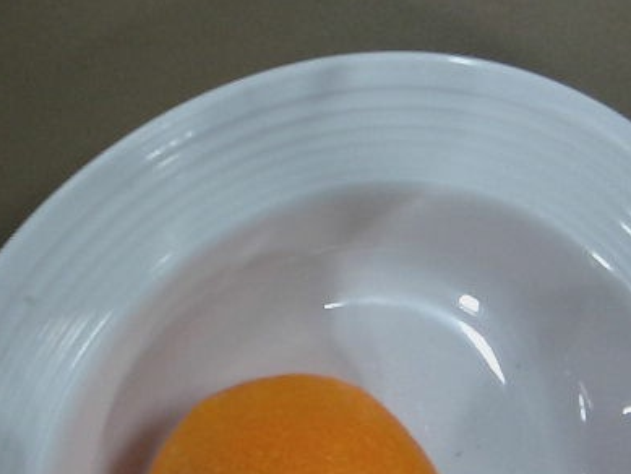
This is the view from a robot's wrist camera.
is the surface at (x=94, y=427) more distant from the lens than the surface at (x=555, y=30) no
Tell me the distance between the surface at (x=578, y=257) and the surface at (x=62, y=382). approximately 124 mm
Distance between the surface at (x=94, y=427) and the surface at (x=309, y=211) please approximately 68 mm
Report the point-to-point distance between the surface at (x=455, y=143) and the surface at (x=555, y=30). approximately 63 mm
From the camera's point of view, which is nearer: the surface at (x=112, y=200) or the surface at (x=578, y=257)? the surface at (x=112, y=200)
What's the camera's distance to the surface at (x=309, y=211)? approximately 171 mm
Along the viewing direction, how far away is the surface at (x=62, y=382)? approximately 156 mm
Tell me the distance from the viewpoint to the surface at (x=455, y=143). approximately 172 mm
